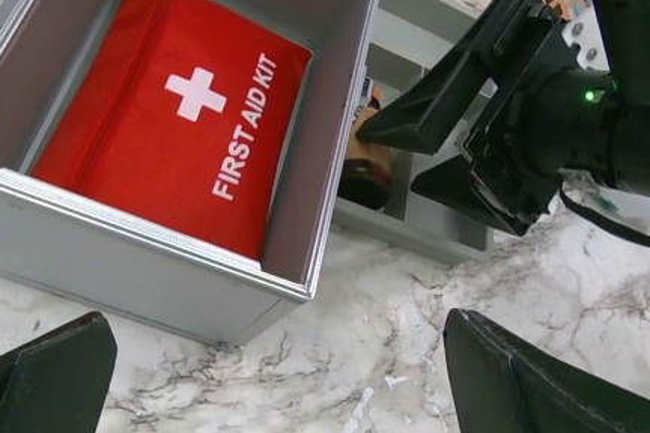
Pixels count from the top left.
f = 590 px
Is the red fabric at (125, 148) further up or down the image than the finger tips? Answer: up
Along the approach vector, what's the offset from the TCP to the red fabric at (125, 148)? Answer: 17.7 centimeters
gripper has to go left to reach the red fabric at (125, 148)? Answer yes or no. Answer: yes
